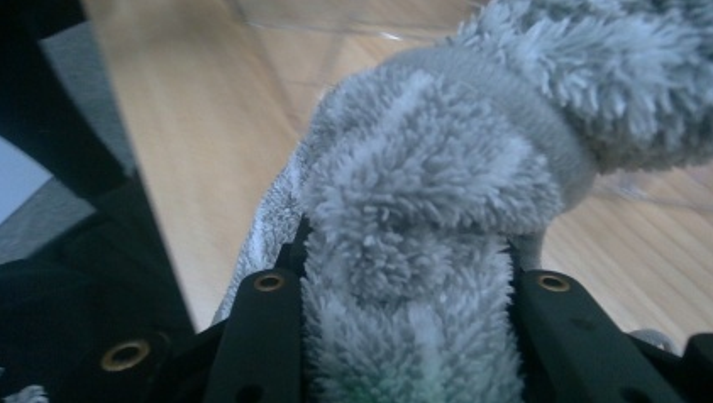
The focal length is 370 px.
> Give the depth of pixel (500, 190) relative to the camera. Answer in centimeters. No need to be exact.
7 centimeters.
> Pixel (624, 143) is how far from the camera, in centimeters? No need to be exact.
7 centimeters.
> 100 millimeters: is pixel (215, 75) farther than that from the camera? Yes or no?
Yes.
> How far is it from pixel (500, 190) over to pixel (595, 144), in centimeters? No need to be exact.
2 centimeters.
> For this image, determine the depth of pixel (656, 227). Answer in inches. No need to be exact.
6 inches.
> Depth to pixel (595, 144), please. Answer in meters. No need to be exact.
0.07 meters.
